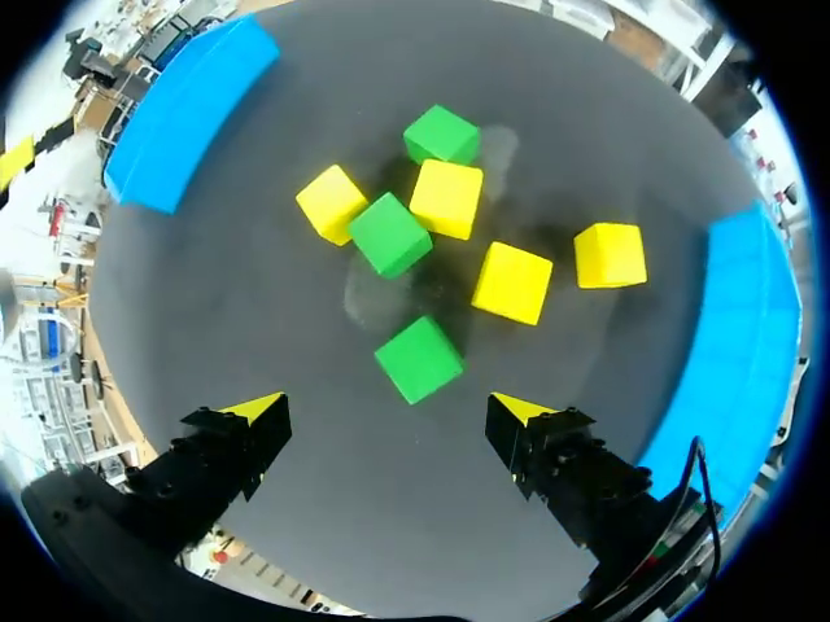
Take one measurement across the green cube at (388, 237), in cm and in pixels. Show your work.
True size ≈ 2.9 cm
Edge pixels: (365, 257), (414, 216)
Size in pixels = sqrt((414 - 365)^2 + (257 - 216)^2) = 64 px
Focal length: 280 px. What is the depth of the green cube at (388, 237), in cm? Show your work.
Depth = focal length * true size / size in pixels = 280 * 2.9 / 64 = 12.7 cm
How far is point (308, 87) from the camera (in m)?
0.172
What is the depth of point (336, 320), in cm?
15.7
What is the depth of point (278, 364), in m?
0.166
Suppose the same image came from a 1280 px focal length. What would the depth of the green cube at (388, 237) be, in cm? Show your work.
Depth = focal length * true size / size in pixels = 1280 * 2.9 / 64 = 58.0 cm
